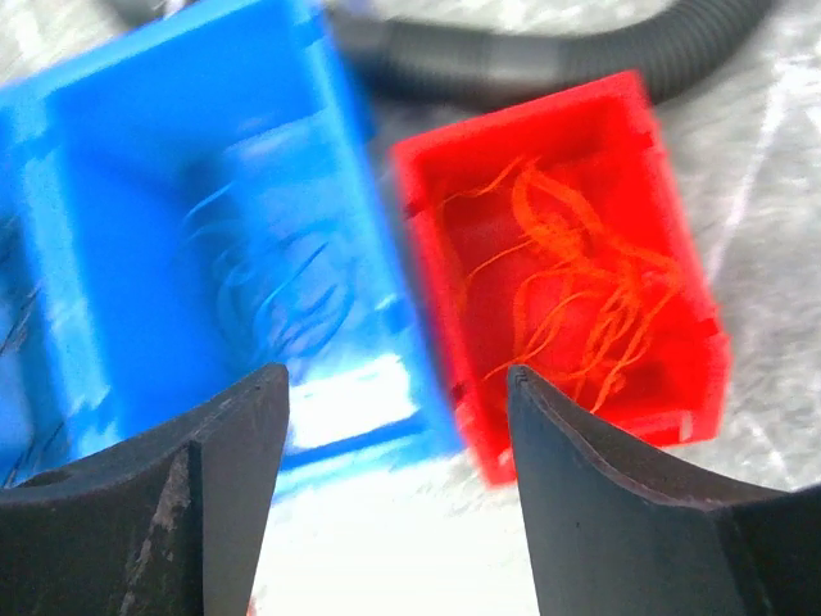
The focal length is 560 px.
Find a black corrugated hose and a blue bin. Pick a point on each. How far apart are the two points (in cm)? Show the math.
Black corrugated hose: pixel (482, 69), depth ≈ 30.7 cm
Blue bin: pixel (127, 244), depth ≈ 29.8 cm
Gap across the image ≈ 21.5 cm
Depth gap = 30.7 - 29.8 = 0.9 cm
Distance = sqrt(gap across the image^2 + depth gap^2) = sqrt(21.5^2 + 0.9^2) = 21.5 cm
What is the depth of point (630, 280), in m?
0.30
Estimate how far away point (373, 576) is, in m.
0.33
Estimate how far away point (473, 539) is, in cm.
32.4
